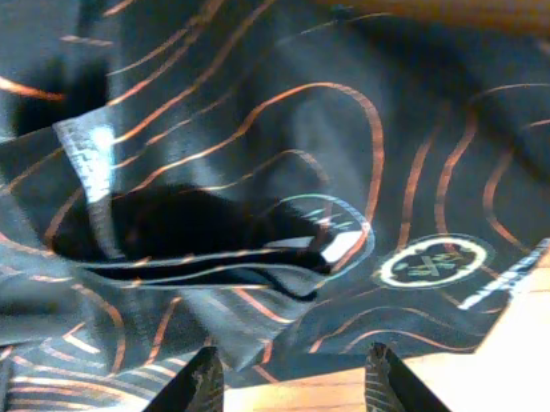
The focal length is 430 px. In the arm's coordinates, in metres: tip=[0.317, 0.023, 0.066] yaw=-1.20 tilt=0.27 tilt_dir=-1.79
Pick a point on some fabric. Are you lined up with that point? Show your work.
Fabric: at (193, 164)
Where the gripper would land: (249, 217)
Error right in the image ≈ -0.016 m
Error up in the image ≈ 0.022 m
Image right, in the arm's axes = (cos(yaw), sin(yaw)) = (cos(-1.20), sin(-1.20)) = (0.362, -0.932)
Image up, in the arm's axes = (-sin(yaw), cos(yaw)) = (0.932, 0.362)
Move = error right × image right + error up × image up = -0.016 × (0.362, -0.932) + 0.022 × (0.932, 0.362) = (0.015, 0.023) m
New position = tip + move = (0.317, 0.023) + (0.015, 0.023) = (0.332, 0.046) m
Distance to move = √(0.015² + 0.023²) = 0.027 m
Lined up (within 0.02 m)? 0.027 ≥ 0.02, so no
